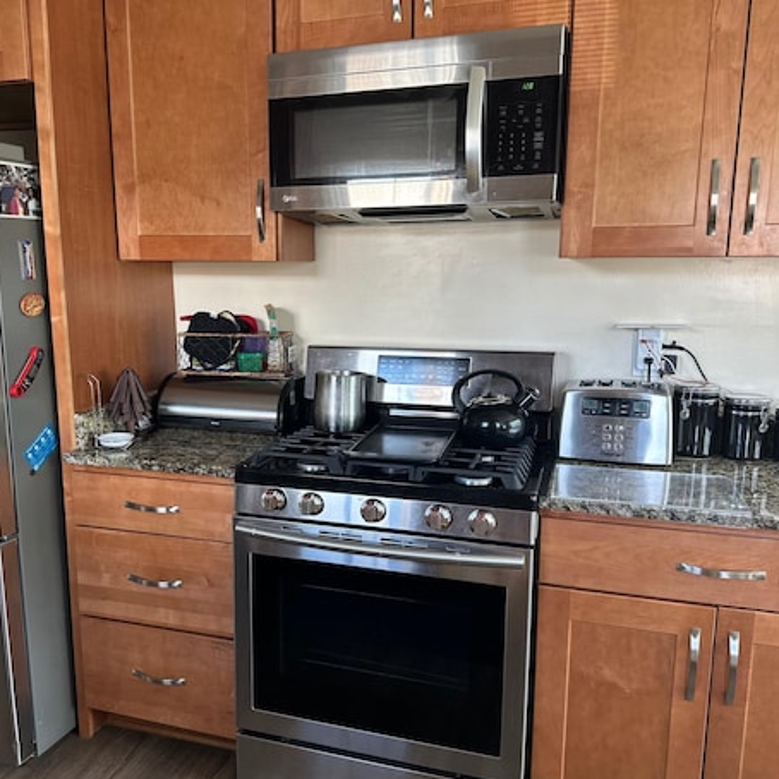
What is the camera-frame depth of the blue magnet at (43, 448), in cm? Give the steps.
Edges: (56, 430), (27, 466)
Actual span across the line of sight ~ 12.3 cm
Span in pixels = sqrt((56 - 27)**2 + (466 - 430)**2) = 46 px
Focal length ~ 780 px
Depth = focal length * actual span / span in pixels = 780 * 12.3 / 46 = 208.6 cm
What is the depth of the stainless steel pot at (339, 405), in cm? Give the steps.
Edges: (343, 369), (343, 434)
Actual span across the line of sight ~ 18.2 cm
Span in pixels = 434 - 369 = 65 px
Depth = focal length * actual span / span in pixels = 780 * 18.2 / 65 = 218.4 cm
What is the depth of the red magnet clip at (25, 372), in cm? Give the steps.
Edges: (41, 347), (13, 398)
Actual span across the line of sight ~ 15.4 cm
Span in pixels = sqrt((41 - 13)**2 + (398 - 347)**2) = 58 px
Depth = focal length * actual span / span in pixels = 780 * 15.4 / 58 = 207.1 cm
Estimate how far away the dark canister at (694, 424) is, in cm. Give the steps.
Edges: (697, 382), (697, 457)
Actual span across the line of sight ~ 19.6 cm
Span in pixels = 457 - 382 = 75 px
Depth = focal length * actual span / span in pixels = 780 * 19.6 / 75 = 203.8 cm
